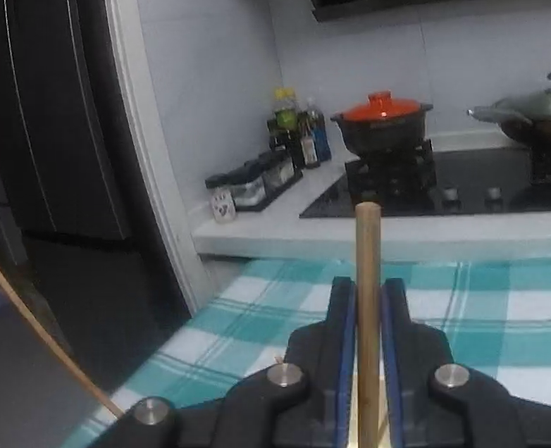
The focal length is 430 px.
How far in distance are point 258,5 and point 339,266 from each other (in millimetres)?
885

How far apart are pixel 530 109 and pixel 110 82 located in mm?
892

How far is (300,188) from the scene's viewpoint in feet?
3.814

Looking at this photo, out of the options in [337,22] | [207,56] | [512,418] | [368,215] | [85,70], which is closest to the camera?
[512,418]

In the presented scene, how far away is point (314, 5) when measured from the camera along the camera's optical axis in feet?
3.670

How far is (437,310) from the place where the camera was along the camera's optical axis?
0.629m

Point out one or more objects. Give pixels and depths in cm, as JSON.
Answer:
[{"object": "checked tabletop", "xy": [549, 322], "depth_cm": 51.1}]

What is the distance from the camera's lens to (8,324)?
8.135 ft

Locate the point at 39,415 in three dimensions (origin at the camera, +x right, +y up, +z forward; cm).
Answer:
(-113.4, -89.4, 165.5)

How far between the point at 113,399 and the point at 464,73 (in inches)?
45.55

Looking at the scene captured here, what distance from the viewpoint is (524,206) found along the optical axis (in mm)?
727

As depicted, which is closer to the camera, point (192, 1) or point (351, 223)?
point (351, 223)

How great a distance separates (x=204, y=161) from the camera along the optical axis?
1.064 m

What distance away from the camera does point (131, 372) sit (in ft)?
4.797

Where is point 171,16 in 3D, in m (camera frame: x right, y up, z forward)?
(-0.269, 0.482, 0.937)

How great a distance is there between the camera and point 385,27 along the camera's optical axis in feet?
3.748

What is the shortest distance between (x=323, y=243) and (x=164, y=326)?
0.578 metres

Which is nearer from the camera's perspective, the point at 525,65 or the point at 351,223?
the point at 351,223
